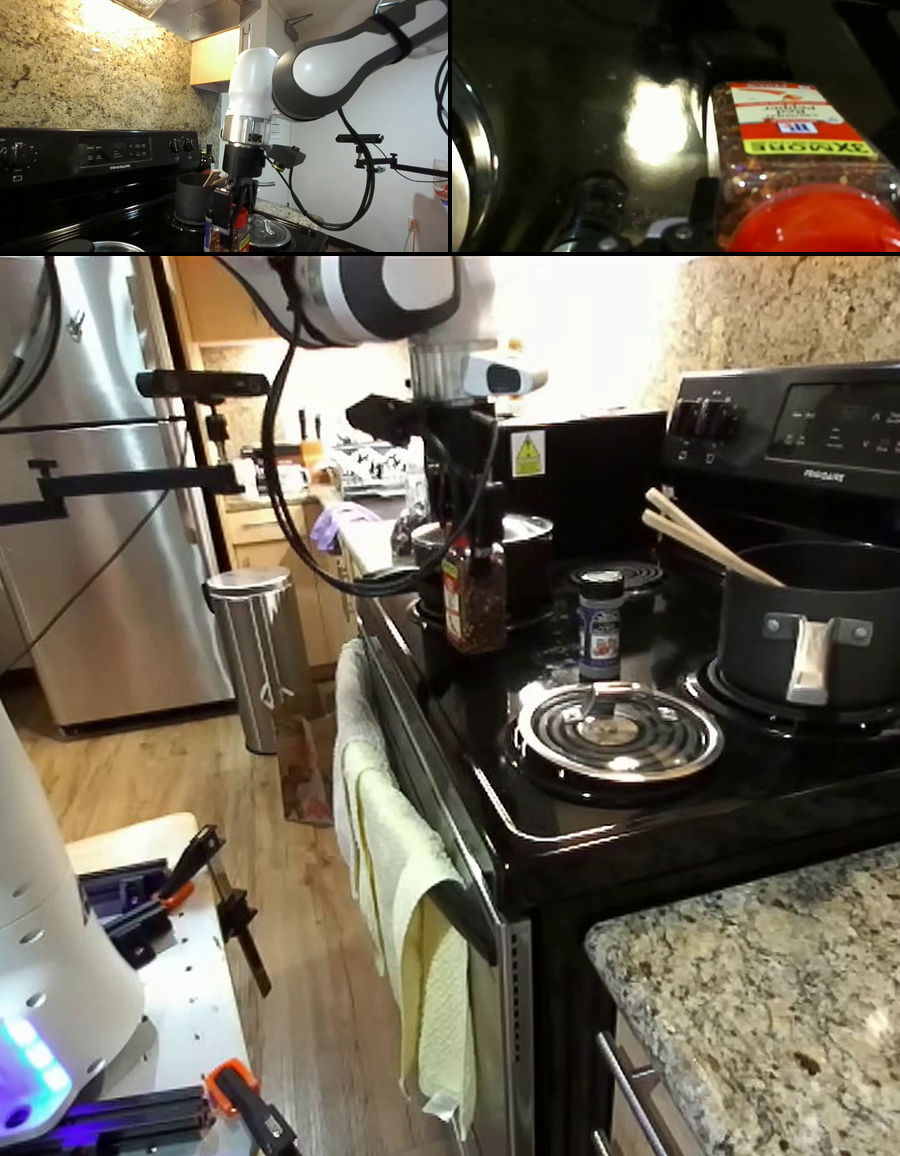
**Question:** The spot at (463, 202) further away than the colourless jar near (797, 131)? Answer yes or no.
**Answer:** Yes.

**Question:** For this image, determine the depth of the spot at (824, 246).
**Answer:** Approximately 11.3 cm.

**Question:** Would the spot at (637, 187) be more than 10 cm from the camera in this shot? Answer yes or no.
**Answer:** Yes.

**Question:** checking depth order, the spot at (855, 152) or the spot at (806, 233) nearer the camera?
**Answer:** The spot at (806, 233).

